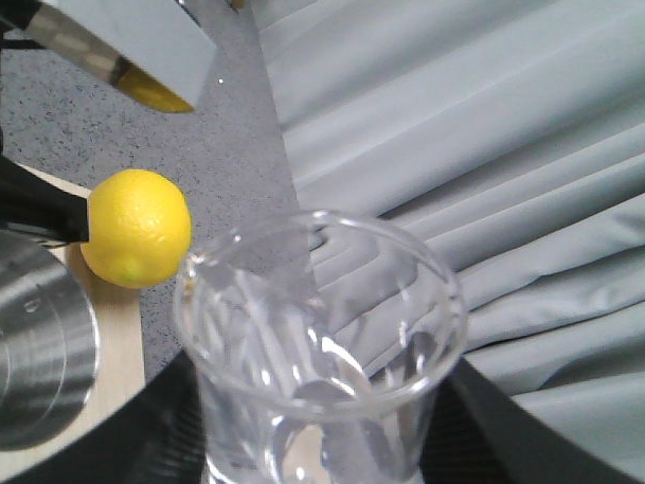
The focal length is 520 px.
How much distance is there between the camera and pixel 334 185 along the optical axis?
0.69 m

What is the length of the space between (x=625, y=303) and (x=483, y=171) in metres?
0.22

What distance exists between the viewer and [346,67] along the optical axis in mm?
725

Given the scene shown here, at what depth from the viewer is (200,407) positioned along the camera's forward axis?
3.81 inches

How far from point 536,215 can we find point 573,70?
17.1 cm

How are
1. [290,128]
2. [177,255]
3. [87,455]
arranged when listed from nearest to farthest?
[87,455] → [177,255] → [290,128]

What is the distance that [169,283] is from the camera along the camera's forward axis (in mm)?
417

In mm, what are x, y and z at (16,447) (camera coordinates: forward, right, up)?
(102, -60, -40)

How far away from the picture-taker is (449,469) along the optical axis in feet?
0.30

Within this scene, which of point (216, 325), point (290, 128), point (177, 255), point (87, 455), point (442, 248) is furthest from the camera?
point (290, 128)

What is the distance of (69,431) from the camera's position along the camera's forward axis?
279 millimetres

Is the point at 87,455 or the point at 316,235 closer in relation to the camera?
the point at 87,455

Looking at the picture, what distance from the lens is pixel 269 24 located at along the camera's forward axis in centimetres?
80.6

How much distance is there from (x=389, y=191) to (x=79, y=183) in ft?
1.24

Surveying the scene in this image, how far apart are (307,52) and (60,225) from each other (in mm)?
630

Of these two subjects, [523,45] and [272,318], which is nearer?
[272,318]

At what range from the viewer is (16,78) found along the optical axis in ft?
1.17

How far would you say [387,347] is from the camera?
127 millimetres

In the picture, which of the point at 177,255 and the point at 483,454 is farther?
the point at 177,255

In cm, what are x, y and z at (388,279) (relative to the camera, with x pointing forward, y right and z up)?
(12.4, 1.6, -0.9)

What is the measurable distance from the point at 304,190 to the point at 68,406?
604 mm

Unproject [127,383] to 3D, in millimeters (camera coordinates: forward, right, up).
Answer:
(320, -119, -87)

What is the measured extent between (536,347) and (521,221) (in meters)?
0.13
